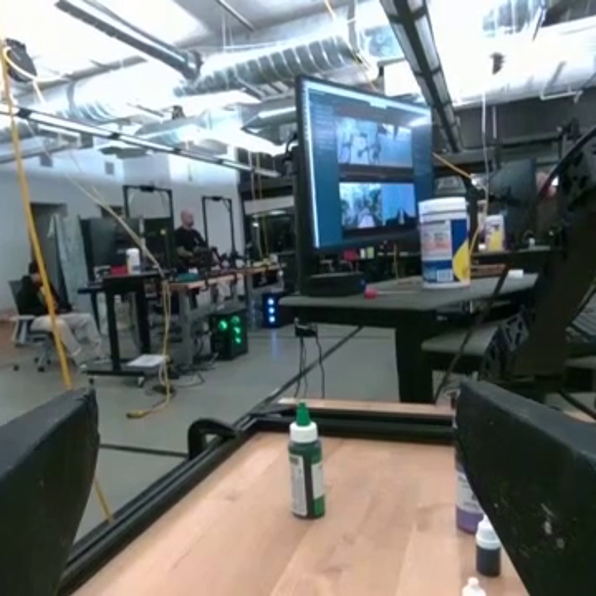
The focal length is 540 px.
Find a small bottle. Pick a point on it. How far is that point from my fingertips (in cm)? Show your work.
Where the fingertips would meet: pixel (272, 396), depth ≈ 11.0 cm
Small bottle: pixel (305, 446), depth ≈ 55.0 cm
Ahead = object depth - fingertip depth = 55.0 - 11.0 = 44.0 cm
Right of the fingertips ≈ 7.4 cm
Down from the fingertips ≈ 12.8 cm
Straight-line distance = √(ahead² + right² + down²) = √(44.0² + 7.4² + 12.8²) = 46.4 cm
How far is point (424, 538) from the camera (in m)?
0.500
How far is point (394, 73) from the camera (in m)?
4.540
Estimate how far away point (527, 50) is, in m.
3.874
